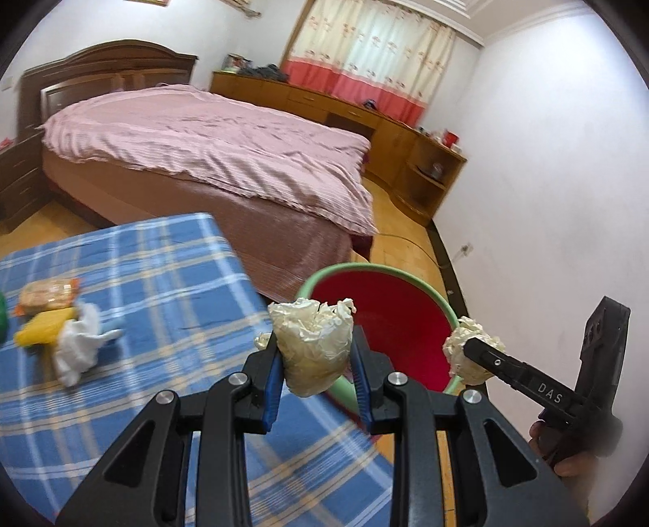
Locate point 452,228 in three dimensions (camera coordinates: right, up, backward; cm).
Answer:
(104.7, 31.5, -177.8)

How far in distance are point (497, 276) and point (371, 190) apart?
1.724 m

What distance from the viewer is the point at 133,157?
2.145ft

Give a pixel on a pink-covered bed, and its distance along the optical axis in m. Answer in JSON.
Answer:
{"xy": [210, 150], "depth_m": 0.718}

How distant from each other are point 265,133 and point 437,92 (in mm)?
2600

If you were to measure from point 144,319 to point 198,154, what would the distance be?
69.6 cm

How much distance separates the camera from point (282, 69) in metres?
2.470

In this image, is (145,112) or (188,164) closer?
(188,164)

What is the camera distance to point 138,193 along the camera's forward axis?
701mm

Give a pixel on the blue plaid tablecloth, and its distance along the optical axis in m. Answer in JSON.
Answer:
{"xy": [162, 283], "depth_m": 0.258}

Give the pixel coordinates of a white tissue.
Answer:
[79, 344]

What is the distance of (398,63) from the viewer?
2196mm

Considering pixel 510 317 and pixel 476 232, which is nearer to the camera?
pixel 510 317

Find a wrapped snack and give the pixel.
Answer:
(46, 291)

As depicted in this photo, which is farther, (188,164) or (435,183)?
(435,183)

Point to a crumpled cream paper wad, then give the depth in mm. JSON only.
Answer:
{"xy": [312, 344], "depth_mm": 99}

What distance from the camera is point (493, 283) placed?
1116 millimetres

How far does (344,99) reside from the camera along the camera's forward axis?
260.3 cm

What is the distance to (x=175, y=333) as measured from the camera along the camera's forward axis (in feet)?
0.724

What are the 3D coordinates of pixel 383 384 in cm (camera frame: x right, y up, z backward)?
(2.0, -3.8, -7.4)

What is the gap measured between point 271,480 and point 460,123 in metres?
3.074

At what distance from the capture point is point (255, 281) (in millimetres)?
810
